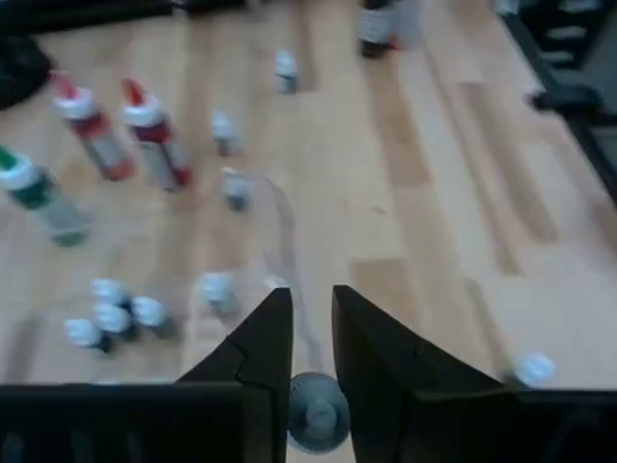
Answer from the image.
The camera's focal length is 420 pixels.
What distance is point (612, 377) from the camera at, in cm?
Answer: Approximately 30.4 centimetres.
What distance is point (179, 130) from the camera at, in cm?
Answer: Approximately 46.3 centimetres.
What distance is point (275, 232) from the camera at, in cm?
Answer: Approximately 38.0 centimetres.
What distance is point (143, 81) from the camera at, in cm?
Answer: Approximately 51.9 centimetres.
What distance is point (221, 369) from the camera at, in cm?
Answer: Approximately 6.3 centimetres.
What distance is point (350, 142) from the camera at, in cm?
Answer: Approximately 43.8 centimetres.
